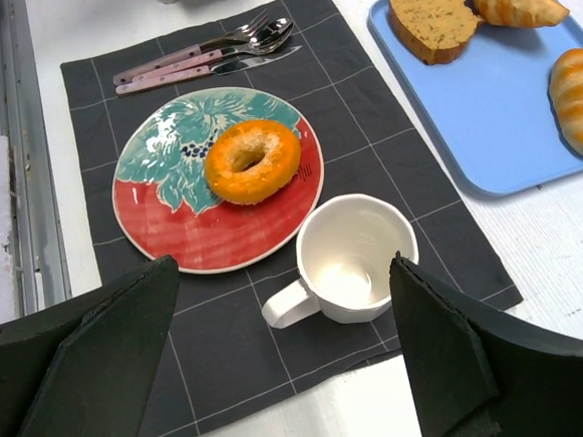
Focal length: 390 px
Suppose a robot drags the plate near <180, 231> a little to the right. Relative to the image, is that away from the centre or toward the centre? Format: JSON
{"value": "toward the centre"}

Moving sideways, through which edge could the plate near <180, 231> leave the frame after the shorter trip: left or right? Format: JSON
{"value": "left"}

